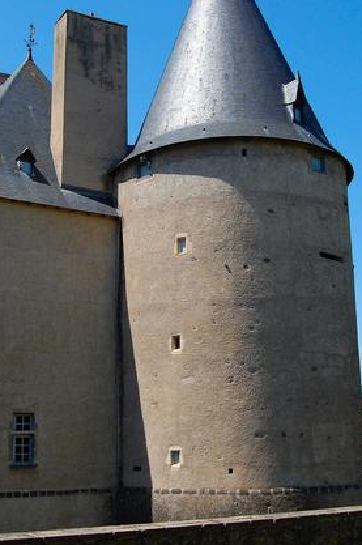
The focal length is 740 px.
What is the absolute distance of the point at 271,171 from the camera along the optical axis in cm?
1961

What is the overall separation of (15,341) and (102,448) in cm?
371

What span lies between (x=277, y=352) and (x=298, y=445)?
90.2 inches

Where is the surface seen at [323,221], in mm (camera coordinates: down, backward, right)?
(-1396, -20236, 3896)

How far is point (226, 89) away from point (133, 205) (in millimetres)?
4149

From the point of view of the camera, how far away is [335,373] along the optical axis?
19323mm

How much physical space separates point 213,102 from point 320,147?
3207 mm

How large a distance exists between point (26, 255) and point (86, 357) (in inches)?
125

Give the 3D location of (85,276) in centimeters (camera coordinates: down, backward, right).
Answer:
(11, -2048, -263)

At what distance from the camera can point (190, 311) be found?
19.0 m

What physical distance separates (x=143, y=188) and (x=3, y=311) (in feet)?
16.9

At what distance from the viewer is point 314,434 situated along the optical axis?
1848 centimetres

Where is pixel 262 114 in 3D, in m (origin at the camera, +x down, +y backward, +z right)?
(-4.32, -20.11, 2.21)

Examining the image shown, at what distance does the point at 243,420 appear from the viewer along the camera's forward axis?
58.8ft

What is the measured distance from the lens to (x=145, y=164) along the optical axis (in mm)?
20897

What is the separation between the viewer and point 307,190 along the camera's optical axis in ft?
65.9

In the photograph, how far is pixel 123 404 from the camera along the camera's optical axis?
2007cm

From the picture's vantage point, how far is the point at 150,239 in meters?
20.2
